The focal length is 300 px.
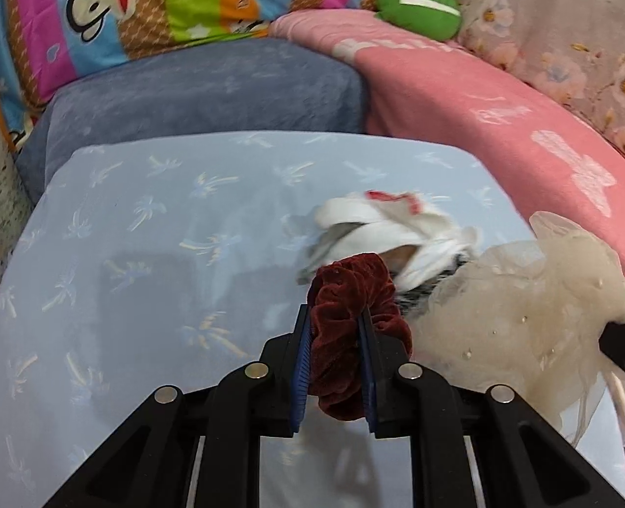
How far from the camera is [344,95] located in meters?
0.625

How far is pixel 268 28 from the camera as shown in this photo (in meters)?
0.754

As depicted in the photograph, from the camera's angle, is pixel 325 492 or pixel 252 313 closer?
pixel 325 492

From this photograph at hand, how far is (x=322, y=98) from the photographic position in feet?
1.956

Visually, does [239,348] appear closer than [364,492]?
No

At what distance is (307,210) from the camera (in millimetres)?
302

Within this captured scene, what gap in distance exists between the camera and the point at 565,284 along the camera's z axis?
0.109 metres

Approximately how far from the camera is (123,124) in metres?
0.389

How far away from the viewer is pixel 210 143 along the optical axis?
360 mm

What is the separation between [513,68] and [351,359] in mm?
1229

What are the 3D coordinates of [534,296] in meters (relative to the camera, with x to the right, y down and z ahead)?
(0.105, 0.022, 0.115)

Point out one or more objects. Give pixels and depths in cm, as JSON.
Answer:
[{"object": "grey-blue pillow", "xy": [207, 96], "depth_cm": 46.6}, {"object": "light blue cushion", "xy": [133, 259], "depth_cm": 24.7}, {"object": "dark red velvet scrunchie", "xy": [344, 308], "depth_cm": 13.2}]

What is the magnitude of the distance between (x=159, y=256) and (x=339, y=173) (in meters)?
0.218

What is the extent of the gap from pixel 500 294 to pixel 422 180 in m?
0.262

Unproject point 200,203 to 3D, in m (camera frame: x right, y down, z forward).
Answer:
(-0.116, -0.050, 0.295)

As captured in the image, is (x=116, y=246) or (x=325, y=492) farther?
(x=116, y=246)

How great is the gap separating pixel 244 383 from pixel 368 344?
0.134ft

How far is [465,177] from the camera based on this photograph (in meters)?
0.380
